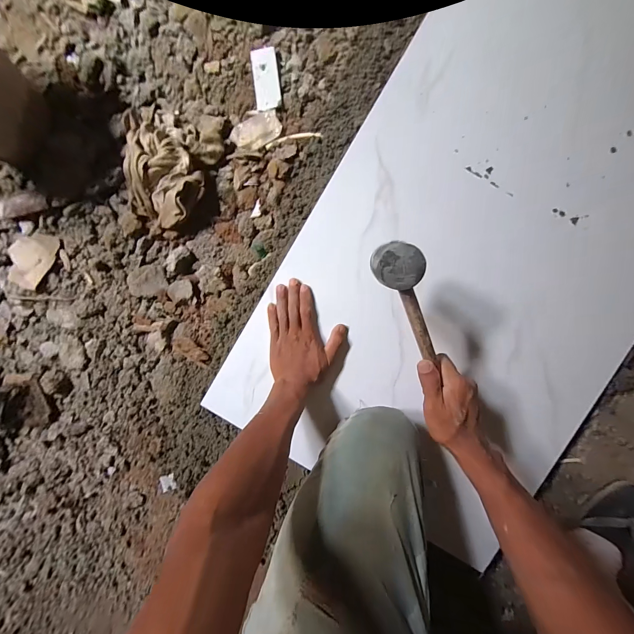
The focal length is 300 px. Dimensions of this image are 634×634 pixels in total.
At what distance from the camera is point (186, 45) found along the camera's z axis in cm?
56.1

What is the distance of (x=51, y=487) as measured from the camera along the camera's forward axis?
612 mm

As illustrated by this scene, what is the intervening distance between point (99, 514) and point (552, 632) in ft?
2.51

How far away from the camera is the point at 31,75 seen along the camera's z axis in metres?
0.57

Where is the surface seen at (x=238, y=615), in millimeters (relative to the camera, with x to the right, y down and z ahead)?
(-58, 222, 223)

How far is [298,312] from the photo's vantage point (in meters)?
0.53

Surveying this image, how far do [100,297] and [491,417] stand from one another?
77.2 centimetres

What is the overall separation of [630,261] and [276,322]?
0.62 metres

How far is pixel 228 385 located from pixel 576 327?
24.47 inches

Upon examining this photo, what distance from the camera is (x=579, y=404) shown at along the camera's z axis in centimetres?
52.2

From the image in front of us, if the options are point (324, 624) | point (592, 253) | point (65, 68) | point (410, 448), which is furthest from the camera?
point (65, 68)

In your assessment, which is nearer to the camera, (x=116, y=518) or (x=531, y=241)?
(x=531, y=241)

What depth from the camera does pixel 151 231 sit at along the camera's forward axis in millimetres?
592

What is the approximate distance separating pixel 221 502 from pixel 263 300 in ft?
1.08

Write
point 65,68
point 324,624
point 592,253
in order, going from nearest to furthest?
point 324,624 → point 592,253 → point 65,68

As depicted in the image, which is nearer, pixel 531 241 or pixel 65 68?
pixel 531 241

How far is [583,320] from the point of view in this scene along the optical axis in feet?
1.71

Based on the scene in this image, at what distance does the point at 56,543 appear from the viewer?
0.62 metres

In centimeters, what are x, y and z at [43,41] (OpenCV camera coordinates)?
(-52.5, -52.8, 57.6)

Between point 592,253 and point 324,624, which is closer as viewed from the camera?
point 324,624

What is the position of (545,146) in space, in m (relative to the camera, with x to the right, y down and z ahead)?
(0.383, -0.286, 0.503)

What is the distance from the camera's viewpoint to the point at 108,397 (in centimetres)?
61.1

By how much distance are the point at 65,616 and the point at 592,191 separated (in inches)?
50.99
